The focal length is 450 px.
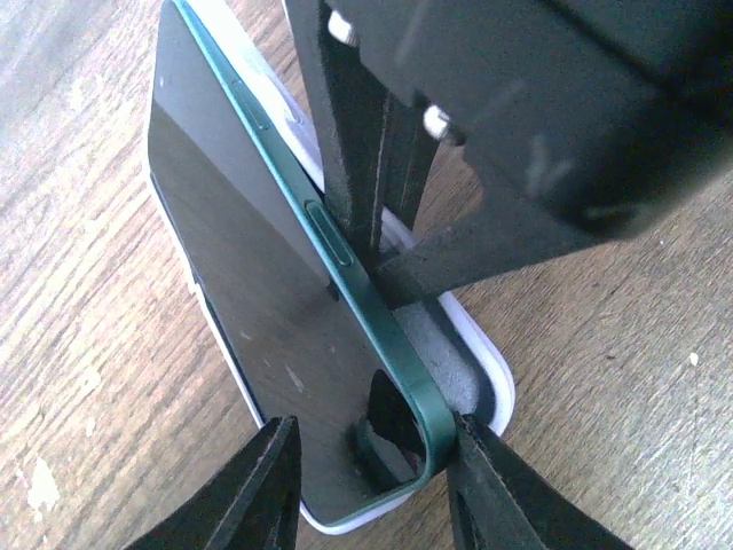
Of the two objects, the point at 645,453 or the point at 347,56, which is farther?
the point at 645,453

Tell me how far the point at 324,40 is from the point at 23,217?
239 mm

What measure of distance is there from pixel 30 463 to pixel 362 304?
0.594 feet

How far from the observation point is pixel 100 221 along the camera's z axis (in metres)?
0.207

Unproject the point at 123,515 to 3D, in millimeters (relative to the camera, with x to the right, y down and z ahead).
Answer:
(-89, 85, 159)

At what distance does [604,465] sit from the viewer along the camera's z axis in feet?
0.365

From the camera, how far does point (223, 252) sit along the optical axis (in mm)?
144

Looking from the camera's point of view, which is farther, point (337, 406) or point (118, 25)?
point (118, 25)

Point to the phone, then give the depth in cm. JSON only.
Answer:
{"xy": [253, 253], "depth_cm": 12.5}

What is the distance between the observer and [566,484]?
0.113 metres

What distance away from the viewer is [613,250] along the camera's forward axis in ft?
0.407

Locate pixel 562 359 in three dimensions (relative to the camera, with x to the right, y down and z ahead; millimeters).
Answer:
(52, 22, 121)

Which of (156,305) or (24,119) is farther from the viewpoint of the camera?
(24,119)

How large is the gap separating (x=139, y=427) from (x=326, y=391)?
0.318 ft

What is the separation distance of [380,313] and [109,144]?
0.658 ft

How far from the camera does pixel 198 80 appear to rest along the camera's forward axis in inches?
4.77

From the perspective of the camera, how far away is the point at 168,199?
17.5 cm

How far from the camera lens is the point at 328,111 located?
7.7cm

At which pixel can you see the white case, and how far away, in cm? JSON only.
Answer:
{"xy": [487, 367], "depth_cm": 9.1}
